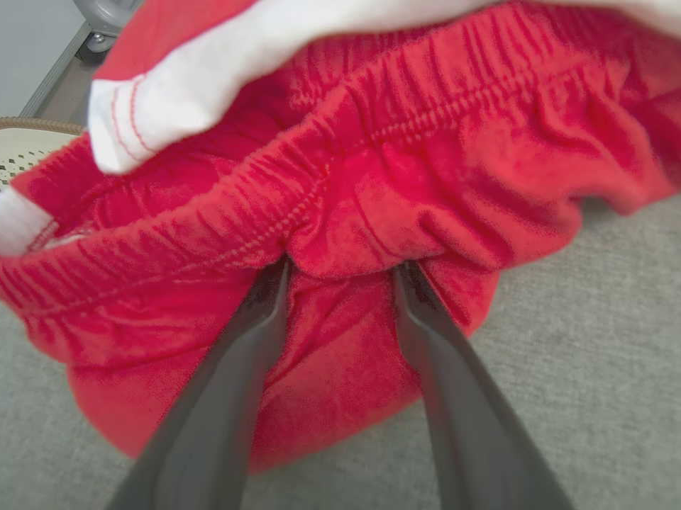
<question>Let me know the depth of the red shorts at (443, 142). Use centimeters.</question>
<answer>8.2</answer>
<question>Find the distance between point (318, 236) and the camera. Use centimeters.</question>
<answer>8.8</answer>
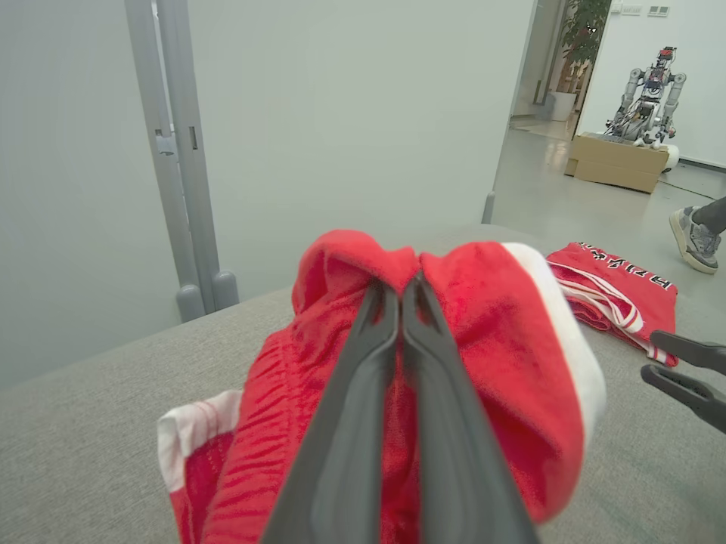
<question>Let me know the depth of the grey metal post at (185, 149). Use centimeters.</question>
<answer>57.2</answer>
<question>Find the distance between point (88, 421) and the camera. Use centimeters.</question>
<answer>27.0</answer>
